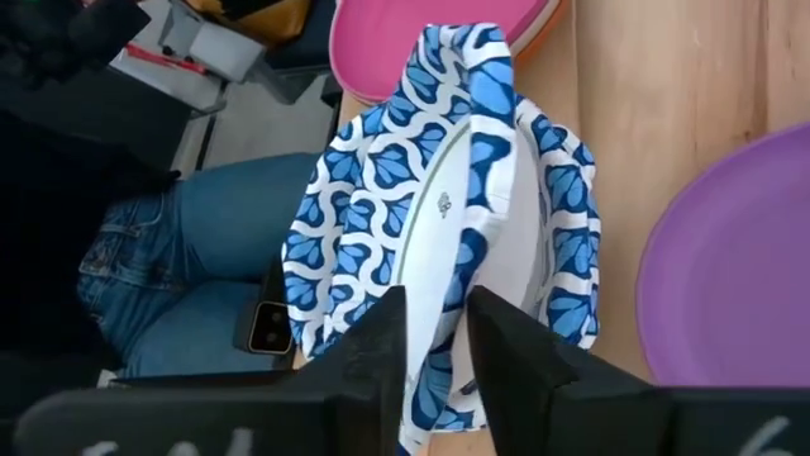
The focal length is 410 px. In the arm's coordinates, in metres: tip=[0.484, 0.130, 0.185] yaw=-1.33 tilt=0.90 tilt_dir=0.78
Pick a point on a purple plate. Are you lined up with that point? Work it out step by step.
Purple plate: pixel (724, 276)
Spot straight below the gripper: (577, 351)
Gap right in the picture ≈ 0.082 m
Gap up in the picture ≈ 0.036 m
Picture right, in the arm's axes = (cos(yaw), sin(yaw)) = (cos(-1.33), sin(-1.33)) = (0.238, -0.971)
Picture up, in the arm's axes = (-sin(yaw), cos(yaw)) = (0.971, 0.238)
Move = gap right × picture right + gap up × picture up = 0.082 × (0.238, -0.971) + 0.036 × (0.971, 0.238) = (0.054, -0.071) m
Goal = tip + move = (0.484, 0.130) + (0.054, -0.071) = (0.538, 0.059) m
Distance to move = √(0.054² + (-0.071)²) = 0.089 m
Lined up (within 0.02 m)? 0.089 ≥ 0.02, so no
